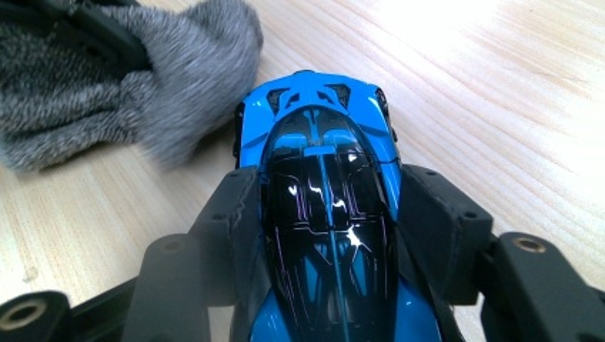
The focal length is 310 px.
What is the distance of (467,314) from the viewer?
10.4 centimetres

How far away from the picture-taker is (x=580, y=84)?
163 mm

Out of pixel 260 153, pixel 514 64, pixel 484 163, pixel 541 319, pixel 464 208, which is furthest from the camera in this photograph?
pixel 514 64

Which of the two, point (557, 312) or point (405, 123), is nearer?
point (557, 312)

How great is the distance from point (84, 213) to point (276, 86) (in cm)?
10.5

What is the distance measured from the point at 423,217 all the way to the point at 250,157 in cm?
6.9

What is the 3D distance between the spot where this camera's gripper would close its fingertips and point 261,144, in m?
0.03

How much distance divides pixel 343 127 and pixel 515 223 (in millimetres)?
83

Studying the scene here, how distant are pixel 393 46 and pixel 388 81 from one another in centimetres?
3.1

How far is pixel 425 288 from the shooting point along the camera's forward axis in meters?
0.08

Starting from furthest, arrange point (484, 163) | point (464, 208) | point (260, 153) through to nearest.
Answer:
point (484, 163)
point (260, 153)
point (464, 208)

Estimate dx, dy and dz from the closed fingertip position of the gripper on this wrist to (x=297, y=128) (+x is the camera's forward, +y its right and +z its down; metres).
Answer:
(0.014, -0.011, -0.023)

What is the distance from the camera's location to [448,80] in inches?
6.68

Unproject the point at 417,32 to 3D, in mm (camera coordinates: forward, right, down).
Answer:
(191, 71, -86)

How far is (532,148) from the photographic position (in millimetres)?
145

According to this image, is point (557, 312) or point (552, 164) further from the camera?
point (552, 164)

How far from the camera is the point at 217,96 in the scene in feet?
0.43

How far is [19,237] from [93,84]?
3.02 inches

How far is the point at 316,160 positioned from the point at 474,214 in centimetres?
5.1

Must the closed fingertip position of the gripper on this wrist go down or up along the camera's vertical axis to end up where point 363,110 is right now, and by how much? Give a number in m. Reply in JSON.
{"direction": "up", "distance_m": 0.032}

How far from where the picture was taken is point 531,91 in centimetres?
16.3

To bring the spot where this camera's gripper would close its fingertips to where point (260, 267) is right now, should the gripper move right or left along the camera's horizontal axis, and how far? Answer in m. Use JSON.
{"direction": "left", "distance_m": 0.020}

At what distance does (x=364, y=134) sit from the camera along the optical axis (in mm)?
121

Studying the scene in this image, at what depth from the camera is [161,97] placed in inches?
5.34

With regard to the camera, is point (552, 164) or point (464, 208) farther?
point (552, 164)

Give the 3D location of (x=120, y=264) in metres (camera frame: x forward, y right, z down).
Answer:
(0.127, -0.075, 0.039)

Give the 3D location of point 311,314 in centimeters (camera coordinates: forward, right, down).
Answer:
(8.4, 0.3, 3.9)
